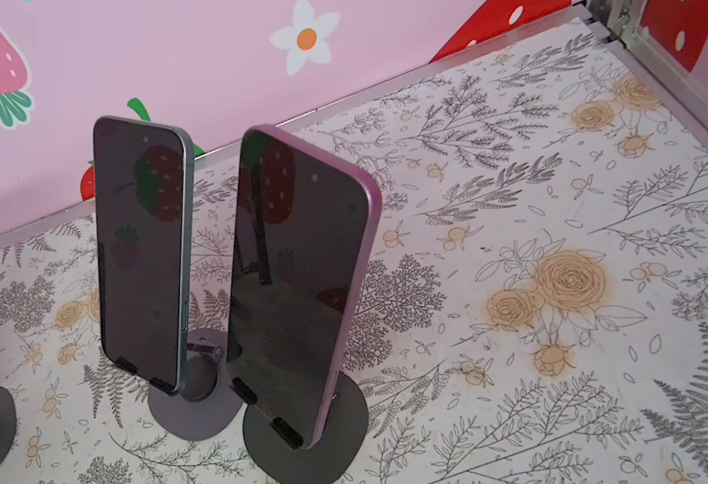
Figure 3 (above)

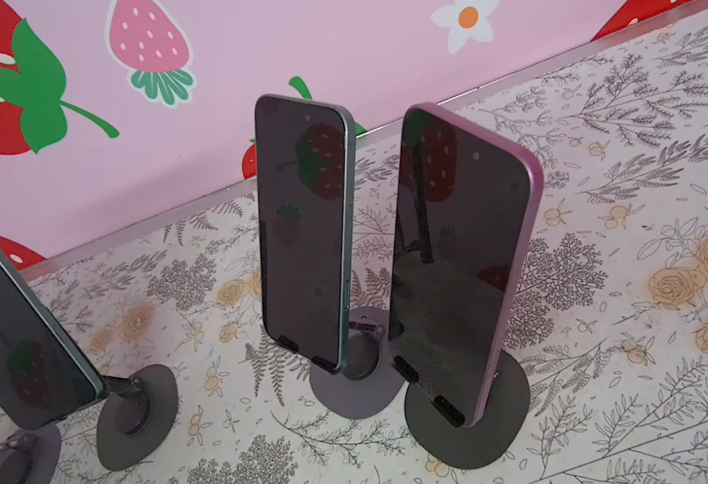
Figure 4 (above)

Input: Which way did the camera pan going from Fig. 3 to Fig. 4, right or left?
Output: Left
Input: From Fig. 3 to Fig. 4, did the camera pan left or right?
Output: Left
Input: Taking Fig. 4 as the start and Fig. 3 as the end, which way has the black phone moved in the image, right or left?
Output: Left
